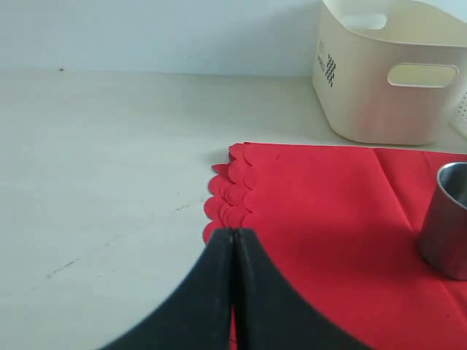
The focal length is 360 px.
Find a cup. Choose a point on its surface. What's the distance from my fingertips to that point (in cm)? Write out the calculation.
Where the fingertips would meet: pixel (237, 254), depth ~ 12.0 cm
Cup: pixel (446, 219), depth ~ 28.1 cm
Forward = object depth - fingertip depth = 28.1 - 12.0 = 16.1 cm
Right of the fingertips ~ 16.5 cm
Down from the fingertips ~ 1.6 cm
Distance = sqrt(forward**2 + right**2 + down**2) = sqrt(16.1**2 + 16.5**2 + 1.6**2) = 23.1 cm
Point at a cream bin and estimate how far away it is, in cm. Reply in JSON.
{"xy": [387, 73], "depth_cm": 42.4}
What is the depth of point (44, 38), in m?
0.620
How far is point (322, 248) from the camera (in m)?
0.327
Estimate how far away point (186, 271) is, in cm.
30.9
